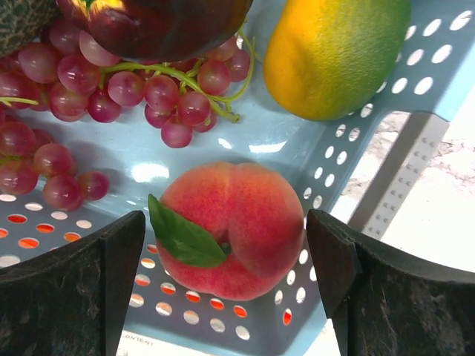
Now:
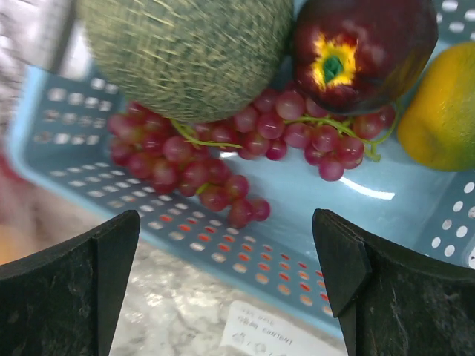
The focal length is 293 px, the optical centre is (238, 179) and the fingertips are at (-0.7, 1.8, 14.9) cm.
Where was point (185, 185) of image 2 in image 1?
out of view
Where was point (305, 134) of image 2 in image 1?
[132, 87]
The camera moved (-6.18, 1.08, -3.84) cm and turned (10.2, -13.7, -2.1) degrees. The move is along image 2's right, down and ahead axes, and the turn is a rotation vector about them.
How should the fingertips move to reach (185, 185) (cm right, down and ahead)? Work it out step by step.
Same point in image 1: out of view, so can't triangulate
Depth ≈ 22.0 cm
Right of the camera = (x - centre x) × depth / focal length = (185 - 238) × 22.0 / 293 = -4.0 cm
Down from the camera = (y - centre y) × depth / focal length = (185 - 179) × 22.0 / 293 = 0.5 cm
Offset = (right, down, depth) - fingertips = (-4.0, 0.5, 22.0) - (-0.7, 1.8, 14.9) = (-3.3, -1.3, 7.1) cm
If I closed now, would that point be between the fingertips? no
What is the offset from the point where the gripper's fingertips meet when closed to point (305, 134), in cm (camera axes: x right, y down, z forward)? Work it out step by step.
Same point in image 1: (132, 87)
Lens distortion: small
Corrected for the turn = (132, 87) rotated by (-10.2, 13.7, 2.1) degrees = (211, 143)
Disparity in x = 211 - 305 = -94 px
Pixels from centre = 211 - 238 = -27 px
Depth = (focal length × move right - pixels from centre × move ahead) / disparity = (293 × (-6.18) - (-27) × (-3.84)) / (-94) = (-1810.74 - 103.68) / (-94) = -1914.42 / (-94) = 20.4 cm
Right of the camera = (x - centre x) × depth / focal length = (305 - 238) × 20.4 / 293 = 4.7 cm
Down from the camera = (y - centre y) × depth / focal length = (134 - 179) × 20.4 / 293 = -3.1 cm
Offset = (right, down, depth) - fingertips = (4.7, -3.1, 20.4) - (-0.7, 1.8, 14.9) = (5.4, -4.9, 5.5) cm
If I closed now, would that point be between the fingertips? no
